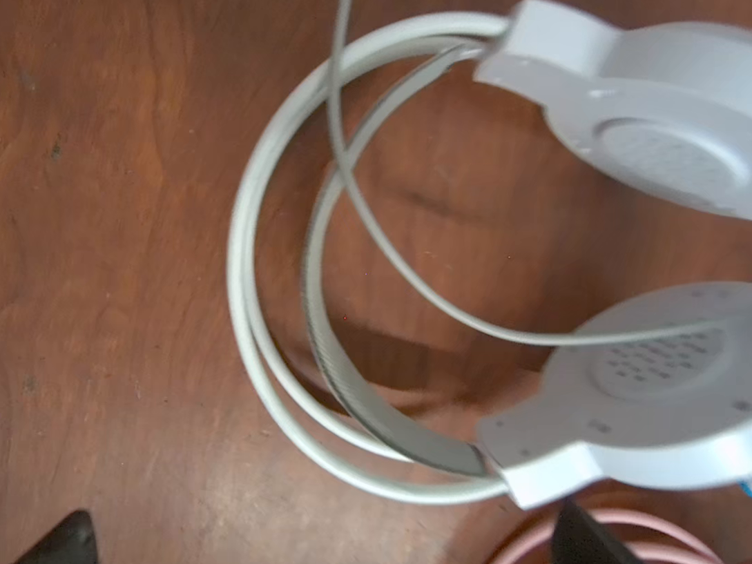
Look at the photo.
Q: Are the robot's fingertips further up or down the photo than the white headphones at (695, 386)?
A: down
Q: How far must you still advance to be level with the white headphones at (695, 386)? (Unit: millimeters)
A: 69
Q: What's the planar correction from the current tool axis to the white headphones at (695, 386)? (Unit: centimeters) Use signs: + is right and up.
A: 13.5, -2.5
